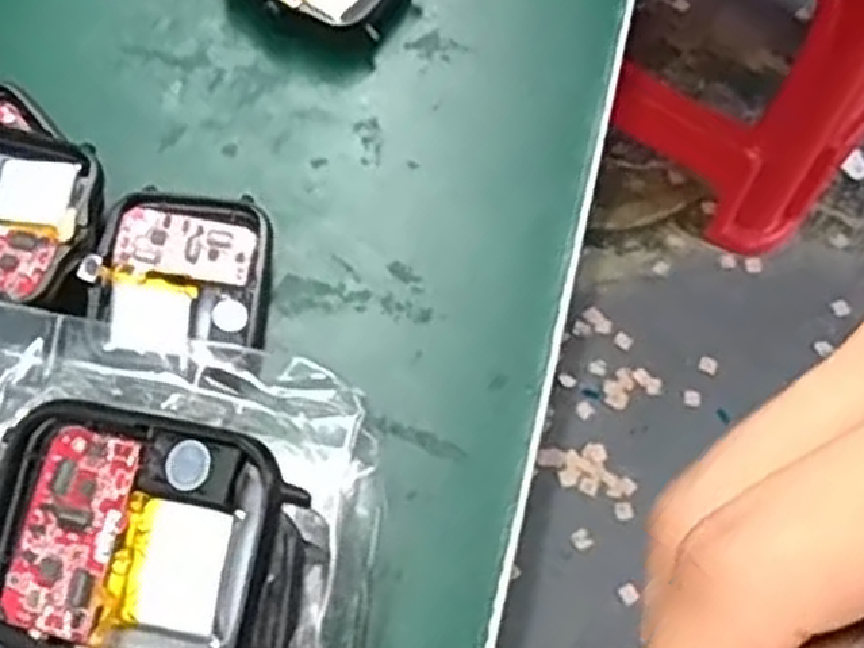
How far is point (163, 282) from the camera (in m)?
0.227
